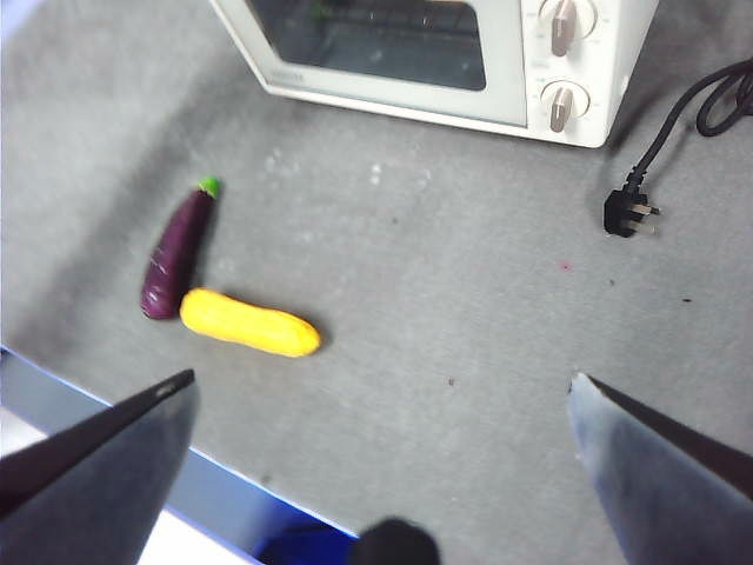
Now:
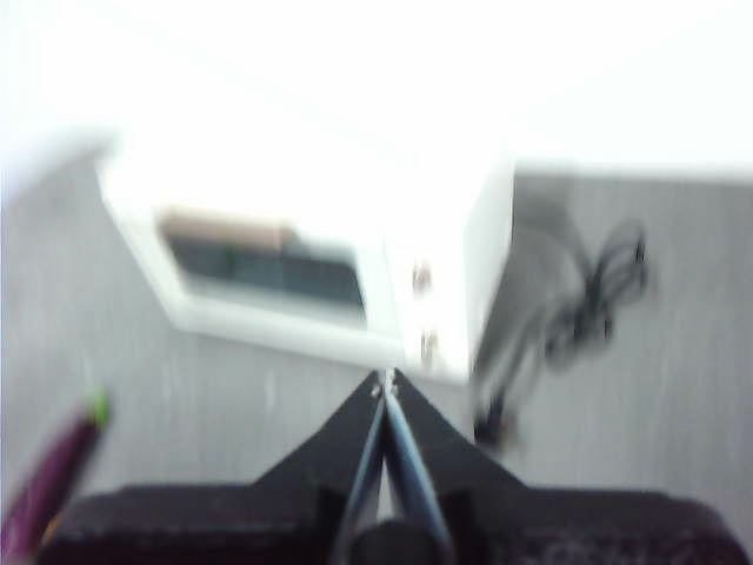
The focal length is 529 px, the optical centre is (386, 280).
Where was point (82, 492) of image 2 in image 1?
[206, 259]
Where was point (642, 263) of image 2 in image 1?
out of view
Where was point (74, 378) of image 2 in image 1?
[178, 151]
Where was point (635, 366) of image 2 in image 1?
out of view
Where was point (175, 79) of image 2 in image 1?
out of view
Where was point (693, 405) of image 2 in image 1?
out of view
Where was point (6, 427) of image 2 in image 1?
[124, 200]
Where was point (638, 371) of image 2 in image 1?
out of view
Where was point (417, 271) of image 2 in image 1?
[560, 5]
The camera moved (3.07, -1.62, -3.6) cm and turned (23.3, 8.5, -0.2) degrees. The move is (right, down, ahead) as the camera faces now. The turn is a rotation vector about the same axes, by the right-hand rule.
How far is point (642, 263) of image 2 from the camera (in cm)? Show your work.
In image 1: out of view, so can't triangulate
Depth by eye ≈ 58.9 cm
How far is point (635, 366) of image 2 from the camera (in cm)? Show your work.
In image 1: out of view, so can't triangulate
Depth by eye ≈ 51.9 cm
